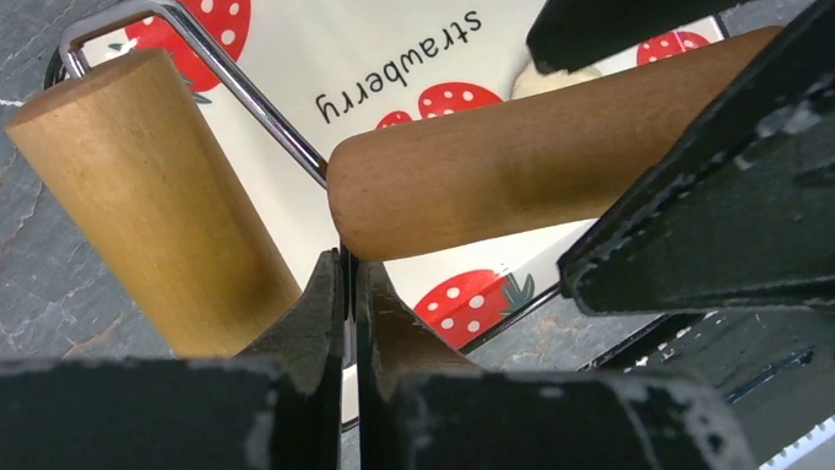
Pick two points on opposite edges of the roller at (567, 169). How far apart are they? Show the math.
True size ~ 2.4 cm
Edge pixels: (548, 92), (580, 218)
Size in the image = sqrt((580 - 548)**2 + (218 - 92)**2) = 130 px
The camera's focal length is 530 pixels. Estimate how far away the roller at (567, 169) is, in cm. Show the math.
Distance from the camera = focal length * true size / size in the image = 530 * 2.4 / 130 = 9.8 cm
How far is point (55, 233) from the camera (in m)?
0.296
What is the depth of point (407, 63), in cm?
30.7
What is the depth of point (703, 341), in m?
0.347
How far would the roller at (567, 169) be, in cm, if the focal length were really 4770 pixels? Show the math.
Distance from the camera = focal length * true size / size in the image = 4770 * 2.4 / 130 = 88.1 cm
